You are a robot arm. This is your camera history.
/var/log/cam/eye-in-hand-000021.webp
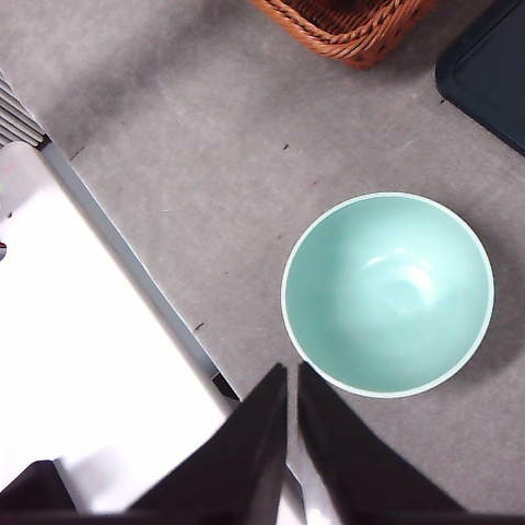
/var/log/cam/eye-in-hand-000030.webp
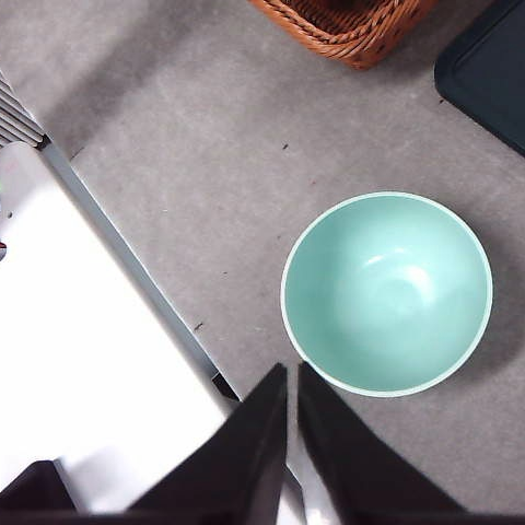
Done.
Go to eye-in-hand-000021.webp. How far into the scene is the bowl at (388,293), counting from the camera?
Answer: ~32.8 cm
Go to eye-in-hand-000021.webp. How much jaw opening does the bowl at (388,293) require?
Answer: ~11.5 cm
